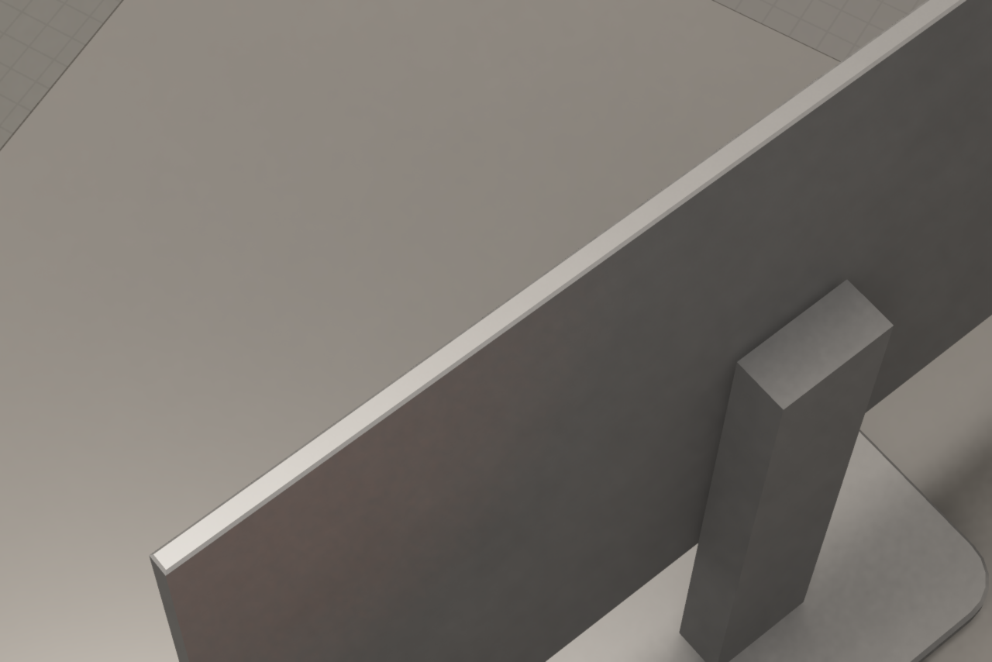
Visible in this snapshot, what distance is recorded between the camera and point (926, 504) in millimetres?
1168

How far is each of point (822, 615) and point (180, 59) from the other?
446 mm

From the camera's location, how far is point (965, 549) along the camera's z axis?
3.796 feet

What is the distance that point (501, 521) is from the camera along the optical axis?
0.854 meters

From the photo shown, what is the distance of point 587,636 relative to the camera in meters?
1.134

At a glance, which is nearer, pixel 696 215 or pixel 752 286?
pixel 696 215

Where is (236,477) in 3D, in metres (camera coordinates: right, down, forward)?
(-0.124, 0.070, 1.181)

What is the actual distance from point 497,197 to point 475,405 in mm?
507

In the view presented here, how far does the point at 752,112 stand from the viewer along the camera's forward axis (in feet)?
4.210

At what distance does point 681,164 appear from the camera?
126.7cm

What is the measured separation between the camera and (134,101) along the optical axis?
4.205 ft

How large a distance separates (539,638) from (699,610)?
12.5 cm

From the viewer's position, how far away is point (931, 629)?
1138 millimetres

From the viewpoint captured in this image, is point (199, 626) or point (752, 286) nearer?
point (199, 626)

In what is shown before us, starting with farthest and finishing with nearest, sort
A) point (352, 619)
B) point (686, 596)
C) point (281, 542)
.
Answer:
point (686, 596)
point (352, 619)
point (281, 542)

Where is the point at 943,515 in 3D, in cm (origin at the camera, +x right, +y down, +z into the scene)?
(21.2, 8.7, 116.7)

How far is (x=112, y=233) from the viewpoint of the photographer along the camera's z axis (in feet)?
4.081

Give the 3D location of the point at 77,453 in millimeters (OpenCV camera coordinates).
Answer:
(-201, 59, 1186)

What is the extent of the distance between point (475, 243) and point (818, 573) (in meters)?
0.244

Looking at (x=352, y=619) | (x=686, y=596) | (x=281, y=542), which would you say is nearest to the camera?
(x=281, y=542)

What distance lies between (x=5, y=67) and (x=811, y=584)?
1.164m

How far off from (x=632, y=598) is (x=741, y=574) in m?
0.126
